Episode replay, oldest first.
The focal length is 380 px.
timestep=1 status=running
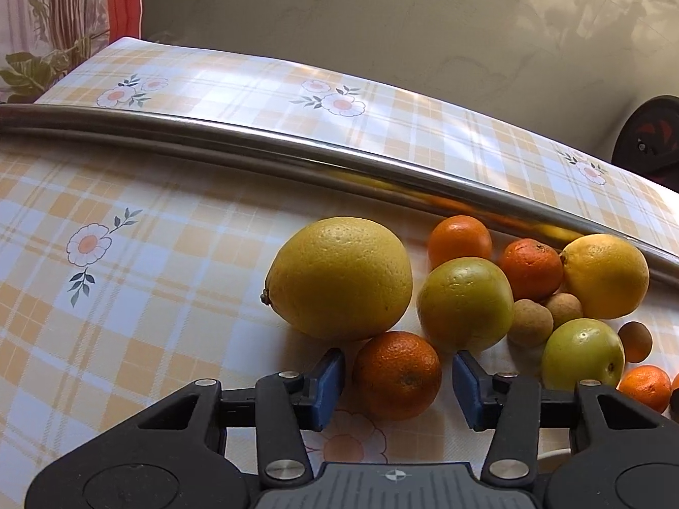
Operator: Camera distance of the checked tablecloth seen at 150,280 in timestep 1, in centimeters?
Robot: From where the picture was taken, the checked tablecloth seen at 150,280 in timestep 1 is about 17.2 centimeters away.
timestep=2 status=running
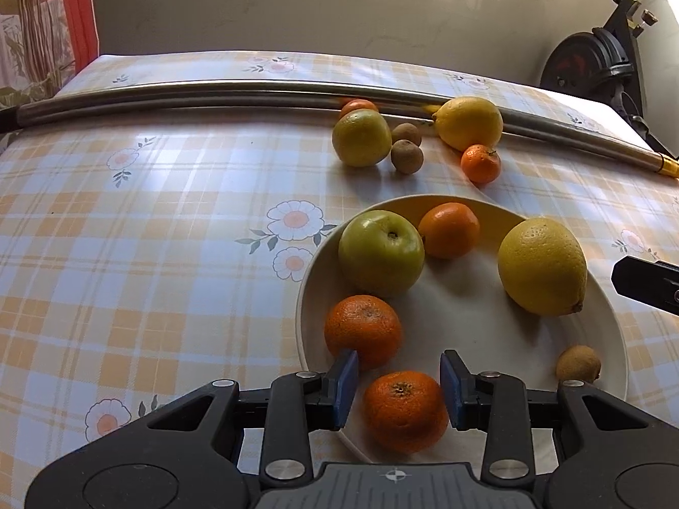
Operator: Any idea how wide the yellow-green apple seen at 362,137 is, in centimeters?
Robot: For the yellow-green apple seen at 362,137, the width is 4.6 centimeters.
